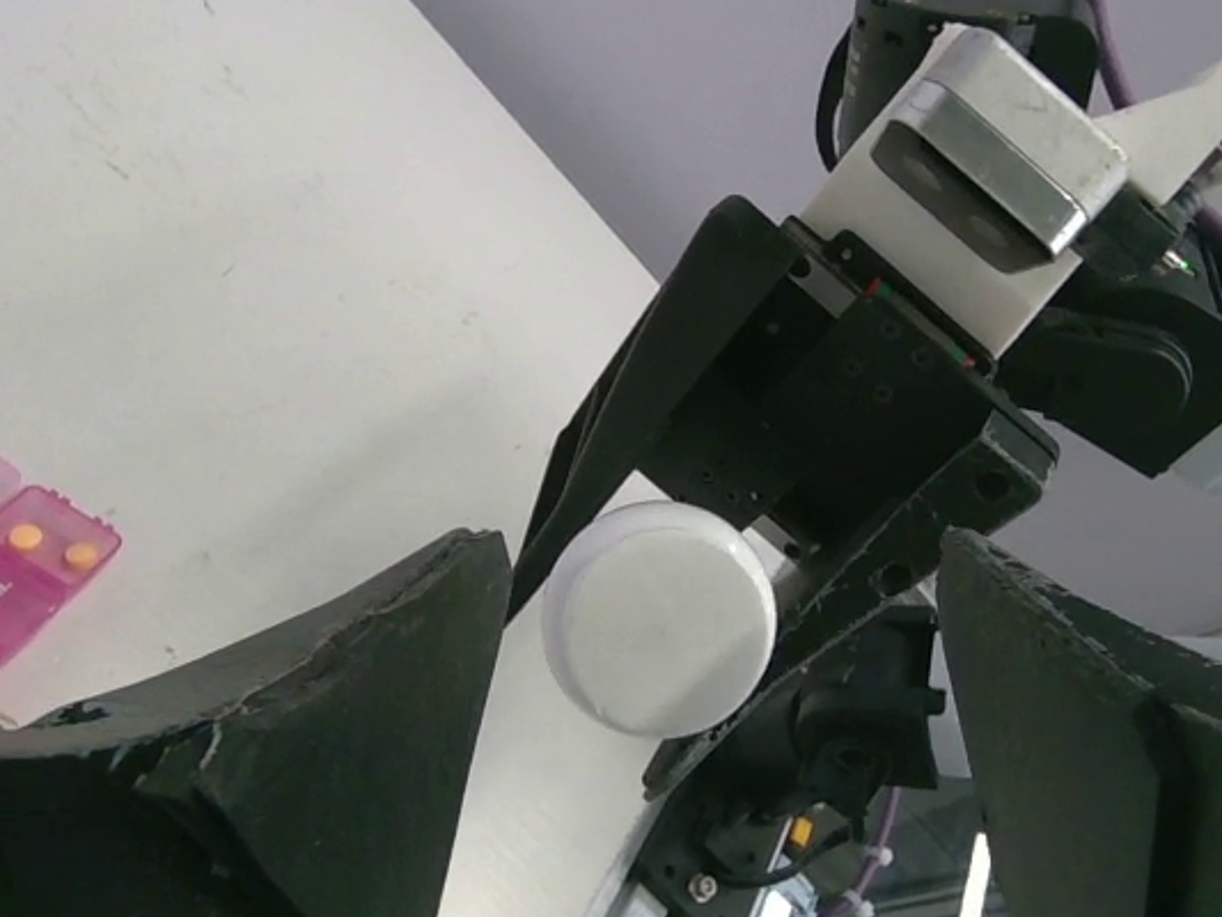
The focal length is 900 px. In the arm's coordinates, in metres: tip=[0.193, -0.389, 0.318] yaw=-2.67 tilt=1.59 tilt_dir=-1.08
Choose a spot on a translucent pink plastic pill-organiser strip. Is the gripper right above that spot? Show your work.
Translucent pink plastic pill-organiser strip: pixel (44, 549)
Where the gripper would land: (597, 625)
Gap right in the picture ≈ -0.094 m
Gap up in the picture ≈ 0.096 m
Picture right, in the arm's axes = (cos(yaw), sin(yaw)) = (cos(-2.67), sin(-2.67)) = (-0.891, -0.454)
Picture up, in the arm's axes = (-sin(yaw), cos(yaw)) = (0.454, -0.891)
Move = gap right · picture right + gap up · picture up = -0.094 · (-0.891, -0.454) + 0.096 · (0.454, -0.891) = (0.127, -0.043) m
New position = tip + move = (0.193, -0.389) + (0.127, -0.043) = (0.320, -0.432) m
Length of the move = √(0.127² + (-0.043)²) = 0.134 m
Lined up (within 0.02 m)? 0.134 ≥ 0.02, so no
